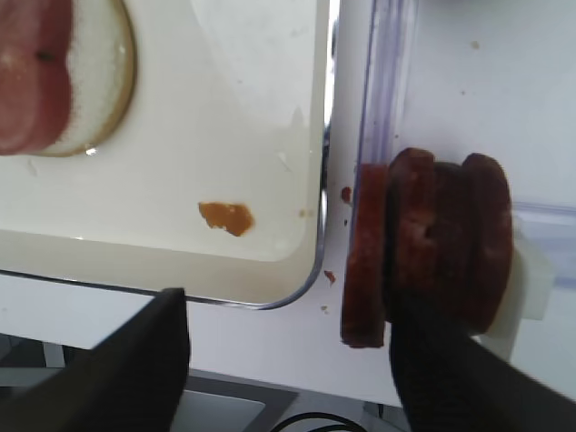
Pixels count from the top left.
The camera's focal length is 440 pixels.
Q1. Please report the distance between the lens and the surface at (x=198, y=341). In cm, please.
A1. 23.6 cm

Q2. please estimate depth for the surface at (x=492, y=191)
In cm, please.
A2. 13.2 cm

Q3. what depth is the surface at (x=158, y=402) at
In cm, please.
A3. 9.8 cm

Q4. From the surface at (x=426, y=69), how far is the surface at (x=425, y=102)? In cm, please.
A4. 1.2 cm

Q5. depth of the surface at (x=426, y=69)
In cm, please.
A5. 16.5 cm

